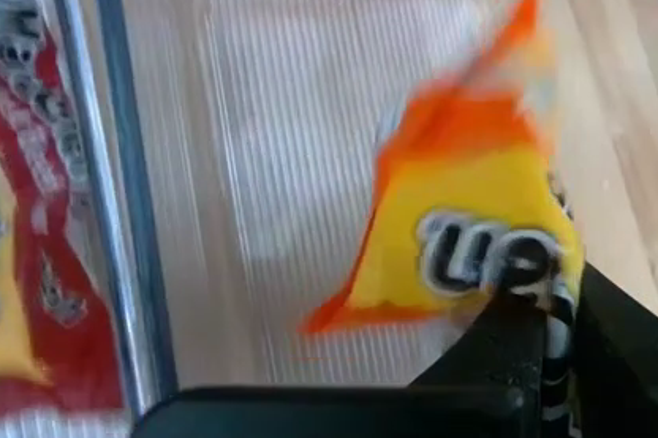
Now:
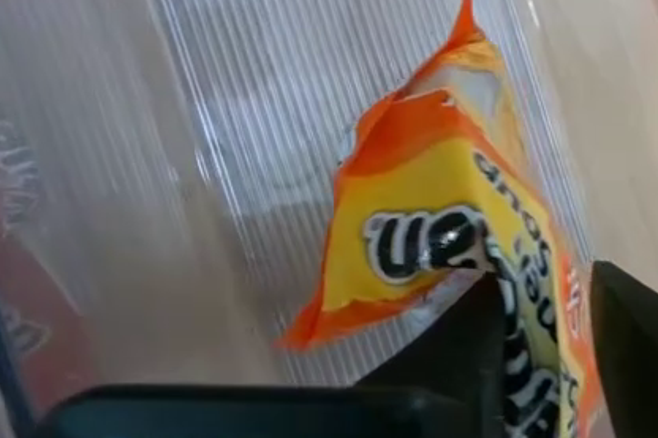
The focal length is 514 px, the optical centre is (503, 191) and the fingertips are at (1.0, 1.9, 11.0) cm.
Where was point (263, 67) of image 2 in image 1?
[283, 116]
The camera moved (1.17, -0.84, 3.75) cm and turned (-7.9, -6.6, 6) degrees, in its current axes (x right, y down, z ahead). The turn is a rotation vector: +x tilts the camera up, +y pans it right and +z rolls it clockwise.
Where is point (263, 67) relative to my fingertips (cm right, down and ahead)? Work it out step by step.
In image 1: (283, 116)
Lens distortion: small
With the camera's turn undone = (283, 116) rotated by (7.9, 6.6, -6) degrees = (335, 67)
Disparity in x = 335 - 263 = 72 px
Pixels from centre = 335 - 503 = -168 px
Depth = (focal length · move right - pixels from centre · move ahead) / disparity = (514 · 1.17 - (-168) · 3.75) / 72 = (601.38 - (-630)) / 72 = 1231.38 / 72 = 17.1 cm
Right of the camera = (x - centre x) · depth / focal length = (263 - 503) · 17.1 / 514 = -8.0 cm
Down from the camera = (y - centre y) · depth / focal length = (67 - 191) · 17.1 / 514 = -4.1 cm
From the fingertips = (right, down, depth) - fingertips = (-8.0, -4.1, 17.1) - (1.0, 1.9, 11.0) = (-9.0, -6.0, 6.1) cm
Between the fingers? no
